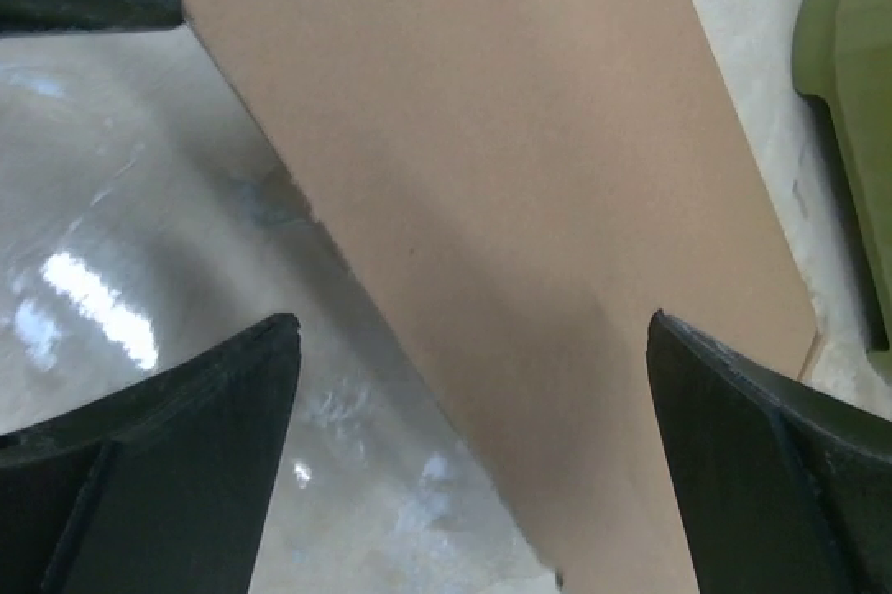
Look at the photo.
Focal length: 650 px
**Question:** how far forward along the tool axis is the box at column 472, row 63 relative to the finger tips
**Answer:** Approx. 43 millimeters.

